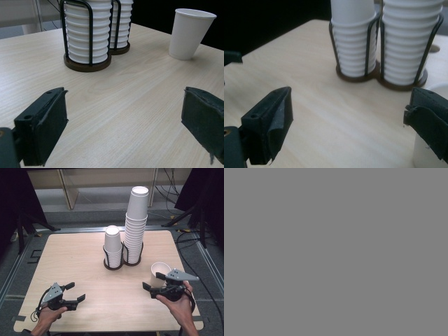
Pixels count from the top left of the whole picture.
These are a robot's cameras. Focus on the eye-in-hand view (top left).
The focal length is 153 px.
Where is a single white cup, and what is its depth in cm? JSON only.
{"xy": [190, 33], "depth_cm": 34.3}
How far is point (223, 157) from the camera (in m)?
0.070
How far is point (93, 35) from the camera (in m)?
0.277
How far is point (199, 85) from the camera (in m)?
0.303
